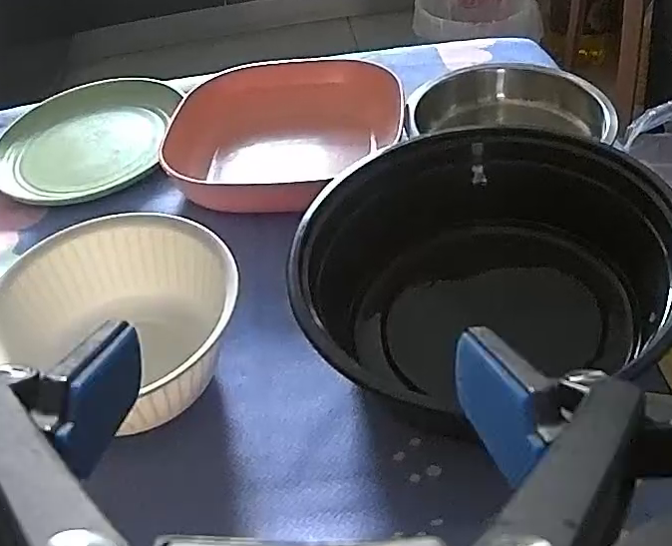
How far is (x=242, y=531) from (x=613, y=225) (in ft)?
0.689

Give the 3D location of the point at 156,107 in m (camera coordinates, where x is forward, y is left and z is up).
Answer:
(0.507, 0.128, 0.116)

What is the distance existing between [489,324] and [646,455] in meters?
0.247

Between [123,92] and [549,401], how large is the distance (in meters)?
0.486

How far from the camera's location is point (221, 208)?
39.9 centimetres

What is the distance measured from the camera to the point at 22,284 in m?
0.322

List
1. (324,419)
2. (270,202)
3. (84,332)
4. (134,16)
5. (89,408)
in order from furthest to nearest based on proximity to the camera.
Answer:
(134,16) → (270,202) → (84,332) → (324,419) → (89,408)

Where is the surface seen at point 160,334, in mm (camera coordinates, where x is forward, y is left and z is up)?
(346, 83, -30)

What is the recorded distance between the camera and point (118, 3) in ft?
5.541

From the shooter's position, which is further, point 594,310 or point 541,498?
point 594,310

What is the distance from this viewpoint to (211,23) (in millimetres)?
1755

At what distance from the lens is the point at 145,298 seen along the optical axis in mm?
353

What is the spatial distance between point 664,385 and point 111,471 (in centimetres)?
23.1

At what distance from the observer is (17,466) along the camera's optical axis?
0.234 feet

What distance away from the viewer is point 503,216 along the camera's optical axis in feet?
1.193

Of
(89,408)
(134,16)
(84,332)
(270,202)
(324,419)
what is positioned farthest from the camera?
(134,16)

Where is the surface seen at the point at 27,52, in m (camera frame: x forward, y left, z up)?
(1.364, 0.627, 0.433)

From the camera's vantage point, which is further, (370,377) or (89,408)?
(370,377)

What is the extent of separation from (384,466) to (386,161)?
145mm

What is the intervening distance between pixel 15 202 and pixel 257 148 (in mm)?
160

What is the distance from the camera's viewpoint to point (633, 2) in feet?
3.819

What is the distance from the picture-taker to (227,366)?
332 mm
